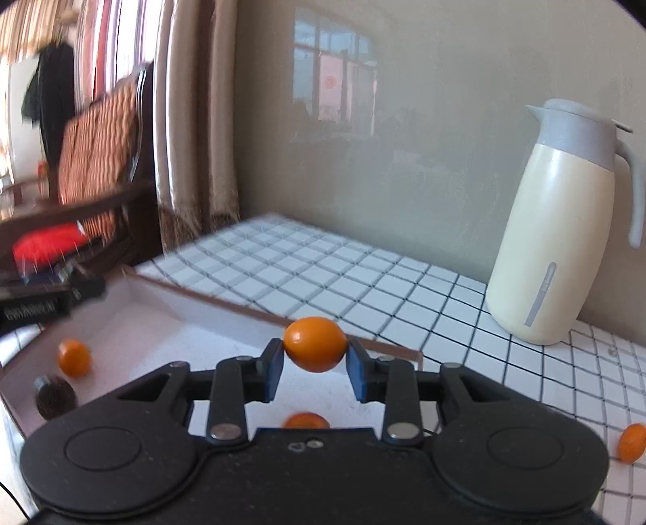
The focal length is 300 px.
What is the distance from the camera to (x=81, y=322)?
0.824 feet

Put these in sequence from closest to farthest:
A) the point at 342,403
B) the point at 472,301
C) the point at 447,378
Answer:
the point at 447,378 → the point at 342,403 → the point at 472,301

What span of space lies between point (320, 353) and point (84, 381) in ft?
0.81

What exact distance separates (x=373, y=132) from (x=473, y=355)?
14.19 inches

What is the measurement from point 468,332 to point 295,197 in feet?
1.35

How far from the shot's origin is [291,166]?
56.0cm

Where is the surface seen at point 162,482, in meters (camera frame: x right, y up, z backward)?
(-0.027, -0.036, -0.038)

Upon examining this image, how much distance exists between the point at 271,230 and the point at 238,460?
0.50 metres

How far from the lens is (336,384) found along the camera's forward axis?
245mm

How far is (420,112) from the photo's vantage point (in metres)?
0.38

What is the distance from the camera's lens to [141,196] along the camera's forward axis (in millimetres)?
634

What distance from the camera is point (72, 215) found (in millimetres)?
483

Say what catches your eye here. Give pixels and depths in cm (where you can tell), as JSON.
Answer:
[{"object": "orange kumquat", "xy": [314, 343], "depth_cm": 13.5}, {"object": "checked tablecloth", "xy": [323, 263], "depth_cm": 43.7}, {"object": "dark fruit", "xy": [55, 398]}, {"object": "tray", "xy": [162, 335], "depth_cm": 28.1}, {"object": "cream thermos jug", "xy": [557, 242], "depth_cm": 23.2}]

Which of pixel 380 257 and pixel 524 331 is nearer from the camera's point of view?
pixel 524 331

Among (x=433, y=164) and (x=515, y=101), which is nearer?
(x=515, y=101)

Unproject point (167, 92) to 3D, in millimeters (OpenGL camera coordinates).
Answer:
(-297, 363, -467)

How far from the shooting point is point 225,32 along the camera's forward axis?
1.403 ft

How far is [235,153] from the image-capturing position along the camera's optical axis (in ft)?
2.06
